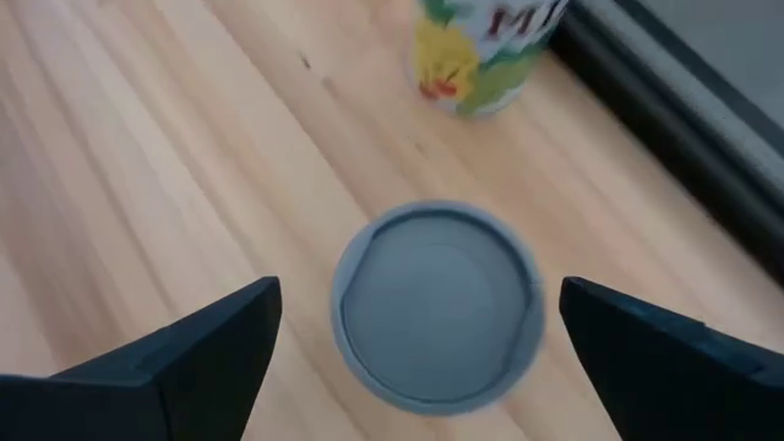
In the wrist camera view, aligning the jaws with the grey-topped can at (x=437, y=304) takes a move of 0.6 cm right and 1.6 cm down.
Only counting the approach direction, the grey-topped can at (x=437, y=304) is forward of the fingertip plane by 1.9 cm.
